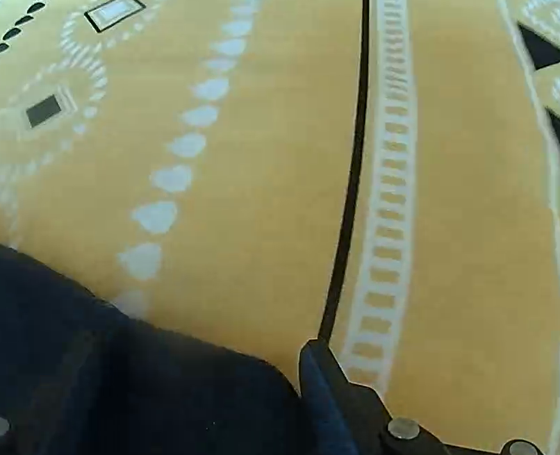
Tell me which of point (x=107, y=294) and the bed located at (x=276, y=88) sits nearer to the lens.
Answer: That would be point (x=107, y=294).
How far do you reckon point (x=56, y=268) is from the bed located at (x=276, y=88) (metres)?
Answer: ~0.141m
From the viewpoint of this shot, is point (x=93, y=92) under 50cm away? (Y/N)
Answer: Y
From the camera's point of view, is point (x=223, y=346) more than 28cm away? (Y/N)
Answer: N
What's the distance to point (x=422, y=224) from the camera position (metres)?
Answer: Roughly 0.169m from the viewpoint.
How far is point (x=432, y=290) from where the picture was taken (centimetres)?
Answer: I'd say 15.5cm.
